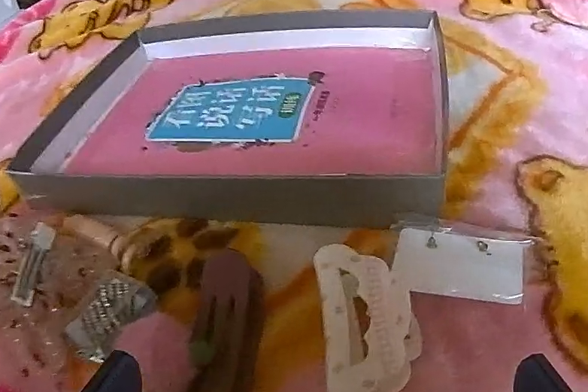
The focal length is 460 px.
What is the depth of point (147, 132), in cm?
34.6
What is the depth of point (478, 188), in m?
0.274
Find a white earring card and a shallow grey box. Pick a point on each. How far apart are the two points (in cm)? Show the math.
White earring card: pixel (464, 267), depth ≈ 21.6 cm
Shallow grey box: pixel (250, 192), depth ≈ 24.8 cm
Offset in the image plane ≈ 11.5 cm
Depth offset = 24.8 - 21.6 = 3.2 cm
Distance = √(offset in the image plane² + depth offset²) = √(11.5² + 3.2²) = 11.9 cm
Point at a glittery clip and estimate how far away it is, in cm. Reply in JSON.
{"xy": [110, 316], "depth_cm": 20.3}
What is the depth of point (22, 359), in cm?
19.2
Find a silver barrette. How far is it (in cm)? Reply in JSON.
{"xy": [31, 275], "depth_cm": 19.9}
